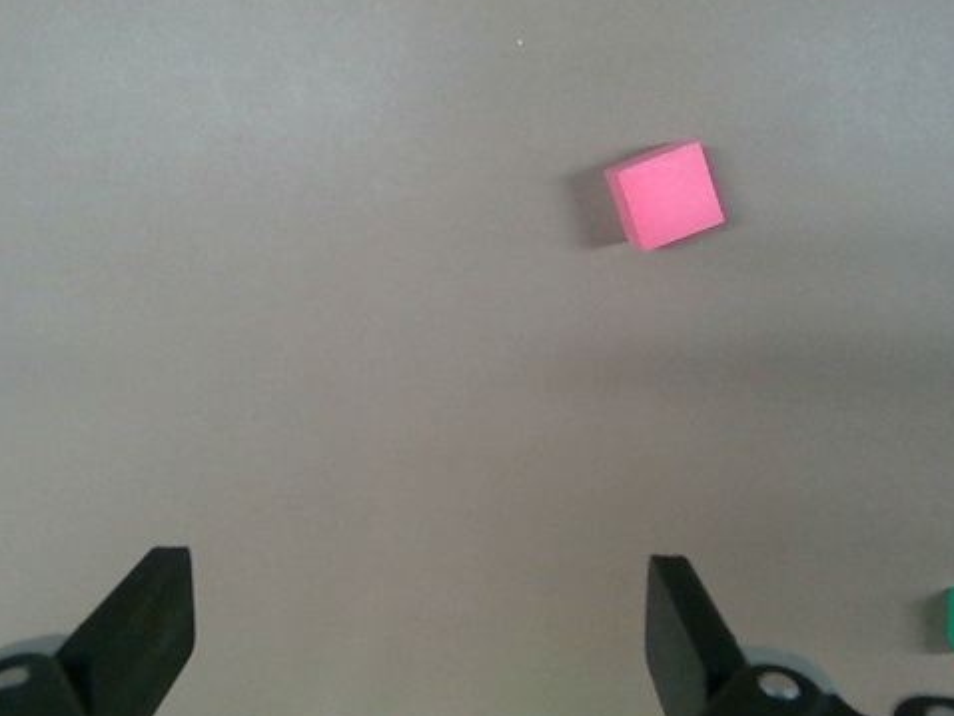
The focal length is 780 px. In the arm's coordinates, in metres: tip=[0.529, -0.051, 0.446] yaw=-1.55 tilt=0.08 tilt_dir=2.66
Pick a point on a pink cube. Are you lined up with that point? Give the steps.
Pink cube: pixel (665, 192)
Spot straight below the gripper: (479, 293)
Offset right in the image ~ 0.132 m
Offset up in the image ~ 0.076 m
Image right, in the arm's axes = (cos(yaw), sin(yaw)) = (cos(-1.55), sin(-1.55)) = (0.021, -1.000)
Image up, in the arm's axes = (-sin(yaw), cos(yaw)) = (1.000, 0.021)
Move = offset right * image right + offset up * image up = 0.132 * (0.021, -1.000) + 0.076 * (1.000, 0.021) = (0.079, -0.130) m
Target = tip + move = (0.529, -0.051) + (0.079, -0.130) = (0.608, -0.181) m
Distance to move = sqrt(0.079**2 + (-0.130)**2) = 0.152 m
Lined up (within 0.02 m)? 0.152 >= 0.02, so no
